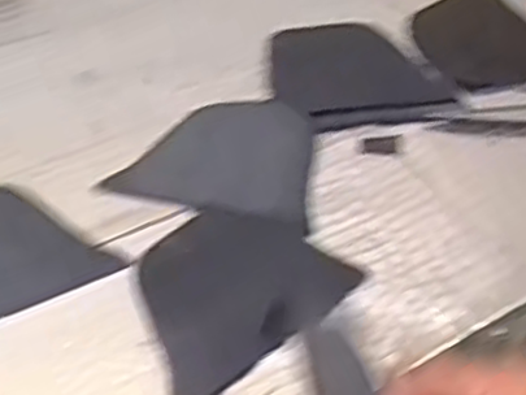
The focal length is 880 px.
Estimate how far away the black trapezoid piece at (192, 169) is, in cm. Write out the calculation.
Endpoints: (98, 184), (305, 217)
Actual size ≈ 11.5 cm
Apparent size = √((305 - 98)² + (217 - 184)²) = 210 px
Distance from the camera = focal length · actual size / apparent size = 880 · 11.5 / 210 = 48.2 cm
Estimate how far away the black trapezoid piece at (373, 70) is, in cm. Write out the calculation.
Endpoints: (274, 96), (431, 81)
Actual size ≈ 10.2 cm
Apparent size = √((431 - 274)² + (96 - 81)²) = 158 px
Distance from the camera = focal length · actual size / apparent size = 880 · 10.2 / 158 = 56.8 cm
